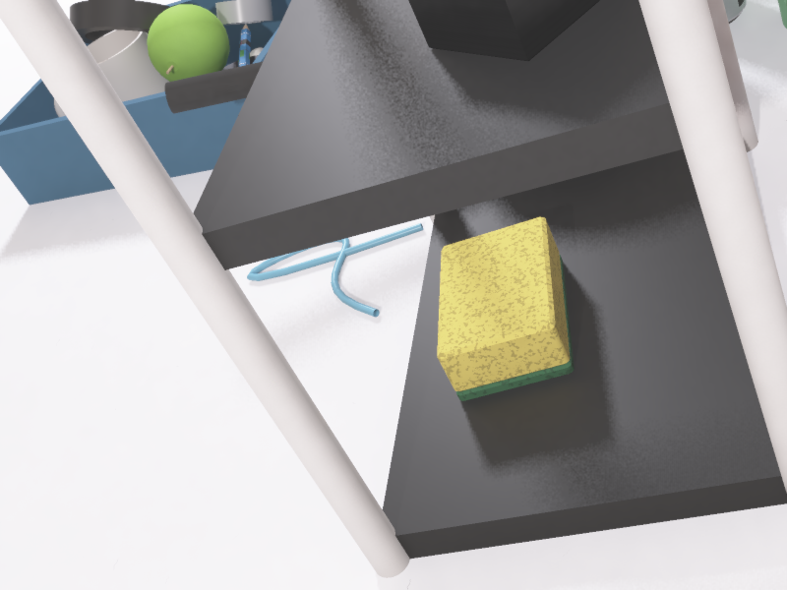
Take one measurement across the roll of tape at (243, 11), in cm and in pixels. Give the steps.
Physical size ≈ 4.8 cm
Opposite edges: (216, 14), (271, 9)
Apparent size = √((271 − 216)² + (14 − 9)²) = 55 px
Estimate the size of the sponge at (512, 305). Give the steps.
Physical size ≈ 6.9 cm
Opposite edges: (439, 325), (565, 292)
Apparent size = √((565 − 439)² + (325 − 292)²) = 130 px
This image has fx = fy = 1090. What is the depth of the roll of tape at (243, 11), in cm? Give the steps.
Distance from the camera = focal length × physical size ÷ apparent size = 1090 × 4.8 ÷ 55 = 95.1 cm
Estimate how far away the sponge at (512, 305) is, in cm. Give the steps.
Distance from the camera = focal length × physical size ÷ apparent size = 1090 × 6.9 ÷ 130 = 57.9 cm
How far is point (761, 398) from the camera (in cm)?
40.3
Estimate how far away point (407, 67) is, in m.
0.432
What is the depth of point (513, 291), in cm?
54.1
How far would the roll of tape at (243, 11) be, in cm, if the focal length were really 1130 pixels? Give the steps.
Distance from the camera = focal length × physical size ÷ apparent size = 1130 × 4.8 ÷ 55 = 98.6 cm
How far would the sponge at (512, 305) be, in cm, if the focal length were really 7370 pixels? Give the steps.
Distance from the camera = focal length × physical size ÷ apparent size = 7370 × 6.9 ÷ 130 = 391.2 cm
